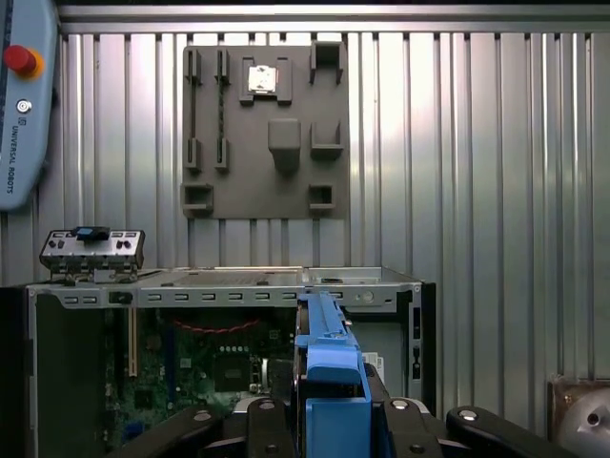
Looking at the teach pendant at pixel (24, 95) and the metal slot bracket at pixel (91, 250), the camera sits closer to the metal slot bracket.
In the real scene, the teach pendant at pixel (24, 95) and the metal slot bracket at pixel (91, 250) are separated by 24cm, point to point.
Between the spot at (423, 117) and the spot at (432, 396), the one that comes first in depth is the spot at (432, 396).
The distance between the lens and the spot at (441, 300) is 49cm.
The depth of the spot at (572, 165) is 49cm.
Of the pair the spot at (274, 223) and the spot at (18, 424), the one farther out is the spot at (274, 223).
